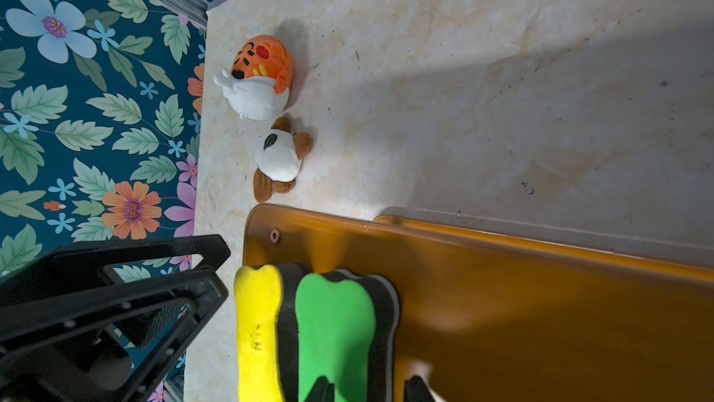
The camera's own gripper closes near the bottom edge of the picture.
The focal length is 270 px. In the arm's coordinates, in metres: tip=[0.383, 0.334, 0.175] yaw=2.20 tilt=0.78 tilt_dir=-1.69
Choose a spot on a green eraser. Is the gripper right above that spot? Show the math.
Green eraser: pixel (334, 331)
Spot straight below the gripper: (361, 390)
Error right in the image ≈ -0.011 m
Error up in the image ≈ 0.017 m
Image right, in the arm's axes = (cos(yaw), sin(yaw)) = (cos(2.20), sin(2.20)) = (-0.589, 0.808)
Image up, in the arm's axes = (-sin(yaw), cos(yaw)) = (-0.808, -0.589)
Move = error right × image right + error up × image up = -0.011 × (-0.589, 0.808) + 0.017 × (-0.808, -0.589) = (-0.007, -0.019) m
Goal = tip + move = (0.383, 0.334) + (-0.007, -0.019) = (0.376, 0.315) m
Distance to move = √((-0.007)² + (-0.019)²) = 0.02025 m
Lined up (within 0.02 m)? 0.02025 ≥ 0.02, so no
